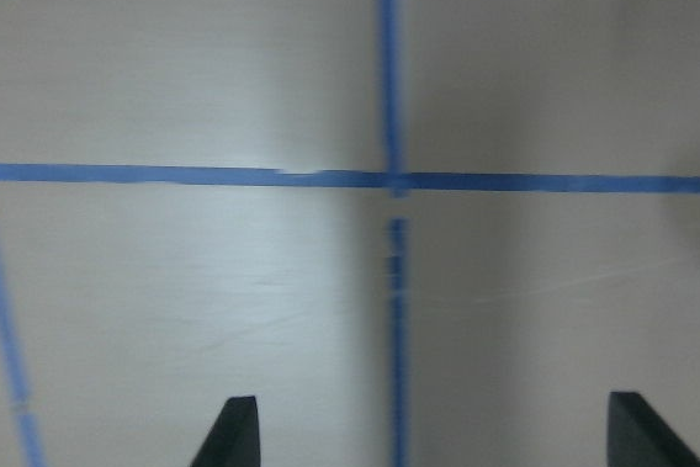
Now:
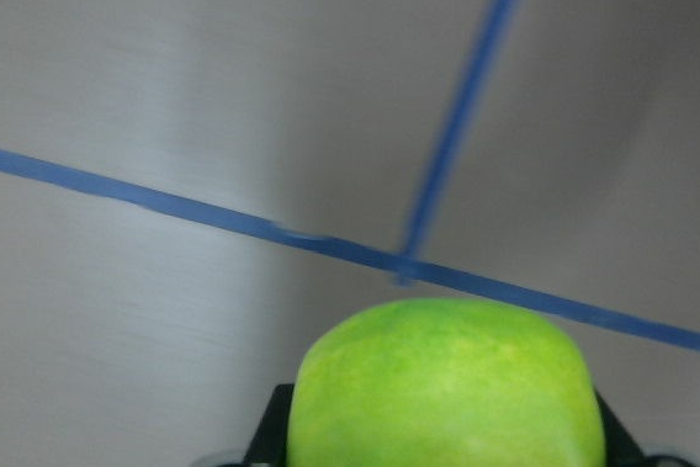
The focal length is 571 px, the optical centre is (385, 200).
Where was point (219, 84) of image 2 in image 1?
[268, 71]
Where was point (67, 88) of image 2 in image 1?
[159, 109]
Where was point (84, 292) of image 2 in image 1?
[211, 266]
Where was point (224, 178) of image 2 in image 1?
[291, 144]
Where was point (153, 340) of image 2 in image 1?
[272, 291]
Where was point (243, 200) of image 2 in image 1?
[310, 158]
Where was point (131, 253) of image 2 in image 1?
[238, 225]
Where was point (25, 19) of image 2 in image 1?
[116, 66]
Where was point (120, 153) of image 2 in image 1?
[209, 148]
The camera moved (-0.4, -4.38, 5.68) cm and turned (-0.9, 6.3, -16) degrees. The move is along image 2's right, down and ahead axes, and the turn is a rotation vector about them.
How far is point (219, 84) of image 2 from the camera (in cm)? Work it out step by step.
Match in image 1: (268, 71)
Lens distortion: small
Without the rotation = (268, 71) rotated by (0.9, -6.3, 16) degrees = (244, 21)
Shift in y = 21 - 84 = -63 px
Pixels from centre = 21 - 200 = -179 px
Depth = (focal length * move down - pixels from centre * move ahead) / shift = (571 * (-4.38) - (-179) * 5.68) / (-63) = (-2500.98 - (-1016.72)) / (-63) = -1484.26 / (-63) = 23.6 cm
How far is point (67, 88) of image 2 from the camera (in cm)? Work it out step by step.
Match in image 1: (159, 109)
Lens distortion: small
Without the rotation = (159, 109) rotated by (0.9, -6.3, 16) degrees = (120, 24)
Shift in y = 24 - 88 = -64 px
Pixels from centre = 24 - 200 = -176 px
Depth = (focal length * move down - pixels from centre * move ahead) / shift = (571 * (-4.38) - (-176) * 5.68) / (-64) = (-2500.98 - (-999.68)) / (-64) = -1501.3 / (-64) = 23.5 cm
